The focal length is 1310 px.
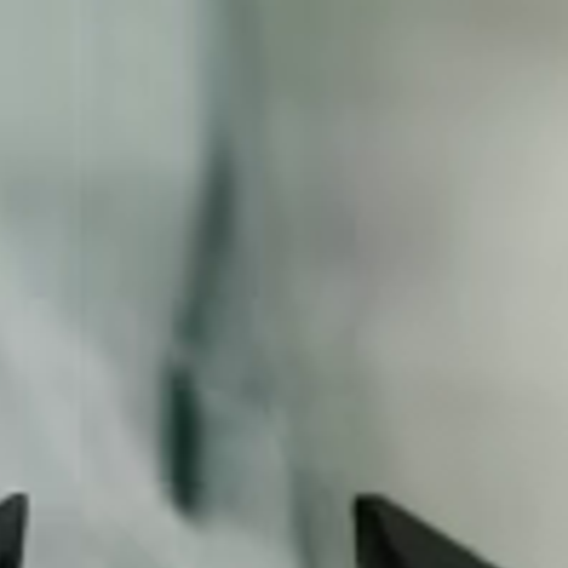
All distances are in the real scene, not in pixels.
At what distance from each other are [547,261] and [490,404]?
2.9cm

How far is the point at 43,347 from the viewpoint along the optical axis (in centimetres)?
22.8

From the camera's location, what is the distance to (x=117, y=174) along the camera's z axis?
19.8cm

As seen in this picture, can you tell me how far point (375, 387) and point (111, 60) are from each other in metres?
0.064

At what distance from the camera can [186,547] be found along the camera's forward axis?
0.246 meters

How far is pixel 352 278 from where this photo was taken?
0.193m

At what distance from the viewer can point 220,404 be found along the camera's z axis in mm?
220

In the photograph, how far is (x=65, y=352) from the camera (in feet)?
0.744

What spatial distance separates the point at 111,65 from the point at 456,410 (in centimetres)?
7.3

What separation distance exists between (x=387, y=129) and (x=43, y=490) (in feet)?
0.378

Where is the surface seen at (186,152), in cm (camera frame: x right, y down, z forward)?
(-1.4, -1.9, 19.1)

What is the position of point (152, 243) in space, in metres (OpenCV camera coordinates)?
(-0.021, -0.006, 0.204)

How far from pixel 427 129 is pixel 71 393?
0.091 metres

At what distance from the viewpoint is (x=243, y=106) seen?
18.2cm

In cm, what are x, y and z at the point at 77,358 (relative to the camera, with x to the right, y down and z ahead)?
(-3.6, 1.3, 22.6)

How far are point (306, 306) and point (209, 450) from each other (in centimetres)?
4.1

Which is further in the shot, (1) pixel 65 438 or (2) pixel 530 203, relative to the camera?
(1) pixel 65 438

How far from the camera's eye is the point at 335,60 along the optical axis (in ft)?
0.560

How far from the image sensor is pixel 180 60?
18.2 cm
